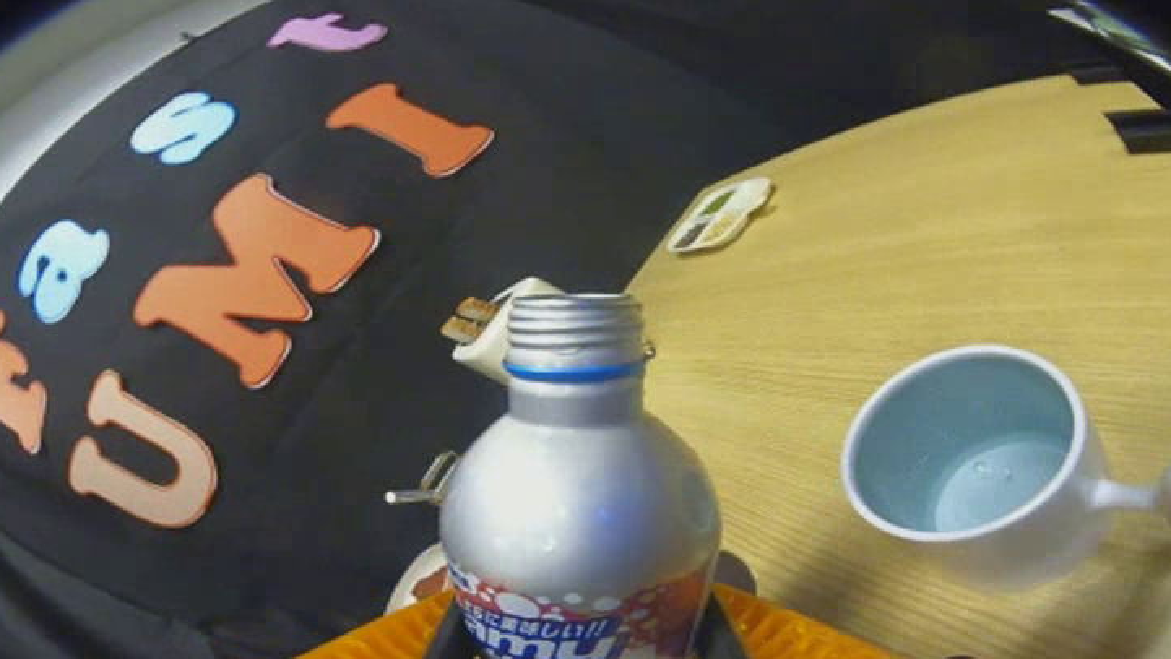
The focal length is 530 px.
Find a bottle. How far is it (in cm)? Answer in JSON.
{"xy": [577, 526], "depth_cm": 9.3}
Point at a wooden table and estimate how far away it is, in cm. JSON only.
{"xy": [975, 228], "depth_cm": 20.0}
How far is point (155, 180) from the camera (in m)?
0.52
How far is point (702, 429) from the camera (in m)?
0.32
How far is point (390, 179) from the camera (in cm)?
62.2
